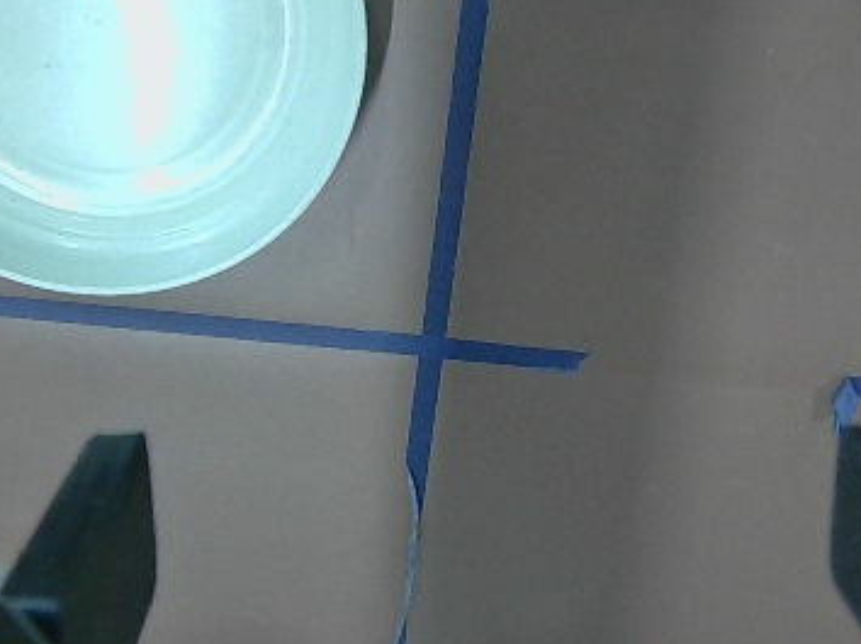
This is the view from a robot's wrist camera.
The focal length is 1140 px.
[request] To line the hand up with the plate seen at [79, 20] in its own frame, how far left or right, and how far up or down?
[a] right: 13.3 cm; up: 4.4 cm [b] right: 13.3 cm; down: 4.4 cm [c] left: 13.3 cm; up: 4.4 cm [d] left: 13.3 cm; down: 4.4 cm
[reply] c
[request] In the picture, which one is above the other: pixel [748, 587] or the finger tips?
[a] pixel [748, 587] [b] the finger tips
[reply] b
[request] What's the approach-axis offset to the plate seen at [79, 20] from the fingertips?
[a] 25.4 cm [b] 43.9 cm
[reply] a
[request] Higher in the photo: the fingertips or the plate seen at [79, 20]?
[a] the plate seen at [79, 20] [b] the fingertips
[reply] a
